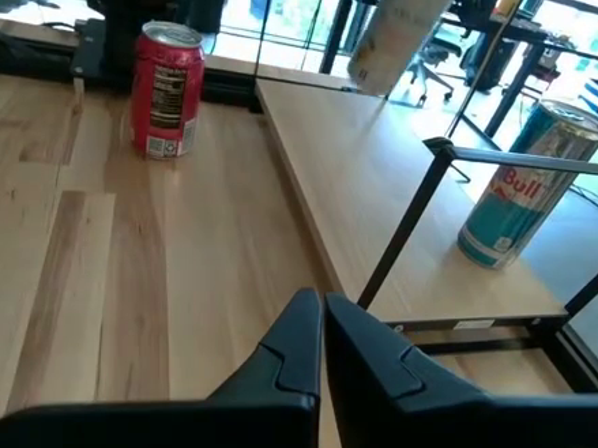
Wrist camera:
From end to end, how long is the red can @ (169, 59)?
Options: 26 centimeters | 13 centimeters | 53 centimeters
13 centimeters
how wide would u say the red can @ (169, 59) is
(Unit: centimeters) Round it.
6 centimeters
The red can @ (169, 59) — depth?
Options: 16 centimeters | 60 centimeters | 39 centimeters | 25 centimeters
39 centimeters
